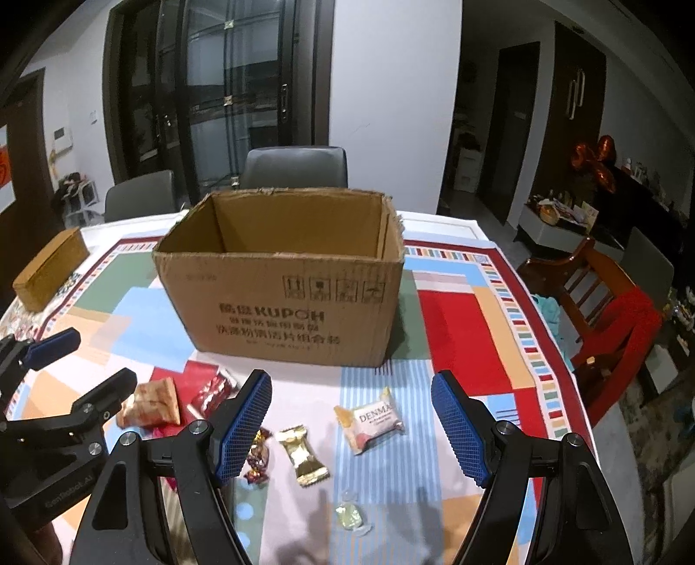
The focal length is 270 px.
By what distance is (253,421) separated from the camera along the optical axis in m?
0.090

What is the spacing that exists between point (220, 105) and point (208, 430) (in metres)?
1.645

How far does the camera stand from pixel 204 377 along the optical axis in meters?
0.268

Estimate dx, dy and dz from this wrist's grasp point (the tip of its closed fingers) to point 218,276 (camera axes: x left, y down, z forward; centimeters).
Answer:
(11.4, -5.6, 7.9)

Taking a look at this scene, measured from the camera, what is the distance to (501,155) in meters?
2.365

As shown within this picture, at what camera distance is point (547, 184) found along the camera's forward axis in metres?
1.759

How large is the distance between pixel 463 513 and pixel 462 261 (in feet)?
1.393

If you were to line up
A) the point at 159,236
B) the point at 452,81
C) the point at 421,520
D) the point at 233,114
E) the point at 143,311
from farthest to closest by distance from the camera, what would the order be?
1. the point at 233,114
2. the point at 452,81
3. the point at 159,236
4. the point at 143,311
5. the point at 421,520

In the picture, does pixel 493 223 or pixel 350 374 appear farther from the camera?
pixel 493 223

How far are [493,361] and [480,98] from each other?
3804 millimetres

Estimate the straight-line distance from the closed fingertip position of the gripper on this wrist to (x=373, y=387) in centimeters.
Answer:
15.9

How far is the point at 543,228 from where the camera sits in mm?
1670

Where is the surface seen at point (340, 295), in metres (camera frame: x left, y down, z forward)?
(0.009, -0.003, 0.217)

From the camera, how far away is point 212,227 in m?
0.313

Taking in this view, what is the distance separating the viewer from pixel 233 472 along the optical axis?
0.220 ft

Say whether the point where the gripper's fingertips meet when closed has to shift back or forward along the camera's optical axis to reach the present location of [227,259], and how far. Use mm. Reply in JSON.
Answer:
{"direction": "forward", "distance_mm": 66}

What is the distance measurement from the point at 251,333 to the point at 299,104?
4.380 feet

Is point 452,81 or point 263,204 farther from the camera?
point 452,81

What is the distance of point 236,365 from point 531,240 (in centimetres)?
245.8

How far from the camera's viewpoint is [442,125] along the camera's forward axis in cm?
104.8

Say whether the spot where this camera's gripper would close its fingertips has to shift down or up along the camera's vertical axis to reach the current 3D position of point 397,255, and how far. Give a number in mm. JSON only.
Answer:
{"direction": "up", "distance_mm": 72}

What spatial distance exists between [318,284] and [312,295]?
0.046 feet

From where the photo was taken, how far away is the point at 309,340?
26.2cm

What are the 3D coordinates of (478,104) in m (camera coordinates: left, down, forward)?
(-1.690, -2.588, 2.554)

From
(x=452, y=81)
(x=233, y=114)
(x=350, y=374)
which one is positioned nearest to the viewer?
(x=350, y=374)

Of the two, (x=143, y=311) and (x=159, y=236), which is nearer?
(x=143, y=311)

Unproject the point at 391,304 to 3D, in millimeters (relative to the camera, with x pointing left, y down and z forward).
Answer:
(-33, 4, 223)
